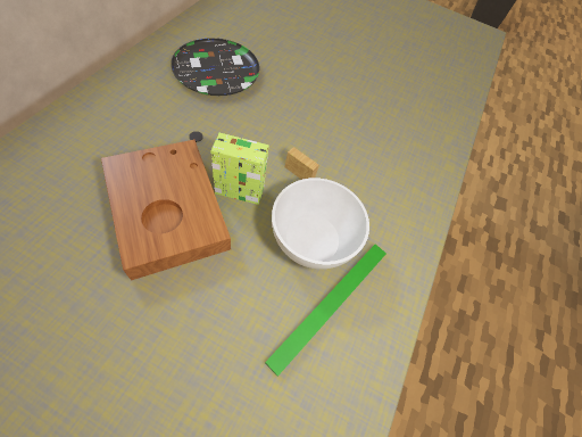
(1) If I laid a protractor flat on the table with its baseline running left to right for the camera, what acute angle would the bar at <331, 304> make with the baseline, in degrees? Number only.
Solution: 47
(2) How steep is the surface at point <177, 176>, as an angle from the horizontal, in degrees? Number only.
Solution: 0
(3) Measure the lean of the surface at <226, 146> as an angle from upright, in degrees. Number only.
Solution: 90
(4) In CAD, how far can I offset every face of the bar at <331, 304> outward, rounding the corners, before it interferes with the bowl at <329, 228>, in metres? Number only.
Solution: 0.023
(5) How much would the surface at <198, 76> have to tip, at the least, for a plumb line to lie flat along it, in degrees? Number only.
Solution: 90
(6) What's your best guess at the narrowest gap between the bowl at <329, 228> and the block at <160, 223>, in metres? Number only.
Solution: 0.059
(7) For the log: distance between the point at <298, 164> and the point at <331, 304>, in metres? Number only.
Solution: 0.228
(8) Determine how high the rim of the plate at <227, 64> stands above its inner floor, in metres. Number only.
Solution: 0.010
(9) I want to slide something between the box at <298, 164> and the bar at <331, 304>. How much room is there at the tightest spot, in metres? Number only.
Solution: 0.146
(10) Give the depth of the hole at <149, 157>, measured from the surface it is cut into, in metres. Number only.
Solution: 0.004
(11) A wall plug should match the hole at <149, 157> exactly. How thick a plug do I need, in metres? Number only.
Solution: 0.020
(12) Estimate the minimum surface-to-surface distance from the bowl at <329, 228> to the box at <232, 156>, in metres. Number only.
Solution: 0.034
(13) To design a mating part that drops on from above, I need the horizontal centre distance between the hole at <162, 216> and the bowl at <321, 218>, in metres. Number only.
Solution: 0.216
